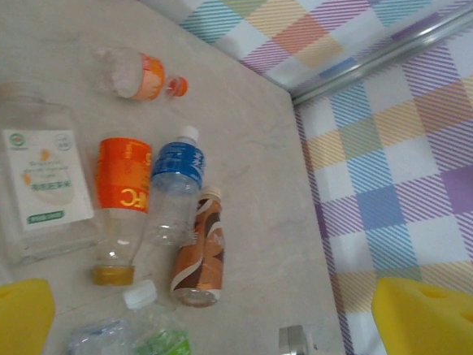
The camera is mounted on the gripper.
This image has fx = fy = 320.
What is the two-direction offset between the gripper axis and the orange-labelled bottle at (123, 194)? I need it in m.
Left by 0.09 meters, then down by 0.08 meters.
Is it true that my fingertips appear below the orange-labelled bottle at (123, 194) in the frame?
Yes.
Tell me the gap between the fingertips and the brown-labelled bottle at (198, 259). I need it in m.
0.29 meters.
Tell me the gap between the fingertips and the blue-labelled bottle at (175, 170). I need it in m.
0.30 meters.
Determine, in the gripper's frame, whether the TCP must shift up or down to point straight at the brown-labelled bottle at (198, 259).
Down.
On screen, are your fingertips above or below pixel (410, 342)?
Above.
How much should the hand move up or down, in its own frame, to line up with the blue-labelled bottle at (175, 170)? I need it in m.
Down by 0.09 meters.
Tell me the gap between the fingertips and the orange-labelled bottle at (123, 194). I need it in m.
0.24 meters.
